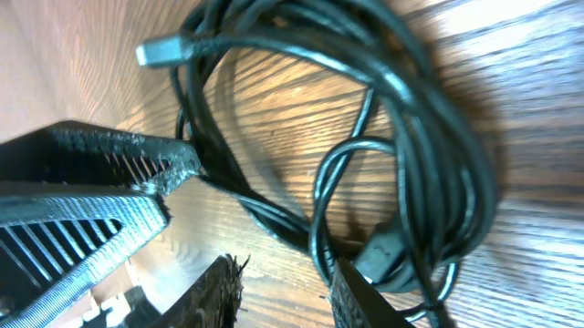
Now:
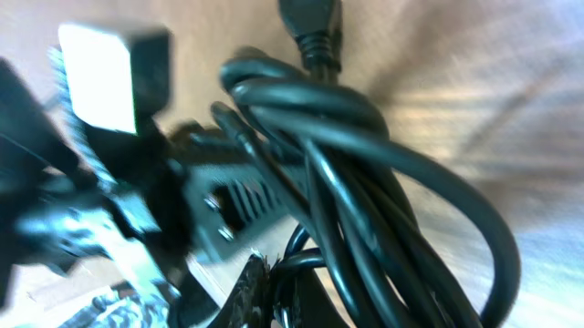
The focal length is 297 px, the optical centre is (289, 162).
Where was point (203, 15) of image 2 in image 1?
[85, 14]
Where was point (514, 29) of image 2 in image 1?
out of view
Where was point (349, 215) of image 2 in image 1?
moved
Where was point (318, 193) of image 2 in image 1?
moved
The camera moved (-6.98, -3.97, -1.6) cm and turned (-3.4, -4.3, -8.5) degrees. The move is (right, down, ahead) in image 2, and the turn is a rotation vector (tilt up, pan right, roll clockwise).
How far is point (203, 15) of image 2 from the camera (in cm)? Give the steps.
In image 1: (85, 14)
Lens distortion: small
Corrected for the turn = (85, 14) rotated by (3.4, 4.3, 8.5) degrees = (135, -28)
Parallax in x = 135 - 203 = -68 px
Pixels from centre = 135 - 289 = -154 px
Depth = (focal length * move right - pixels from centre * move ahead) / parallax = (297 * (-6.98) - (-154) * (-1.6)) / (-68) = (-2073.06 - 246.4) / (-68) = -2319.46 / (-68) = 34.1 cm
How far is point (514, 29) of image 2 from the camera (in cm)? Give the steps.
In image 1: out of view, so can't triangulate
Estimated depth ~ 11.9 cm
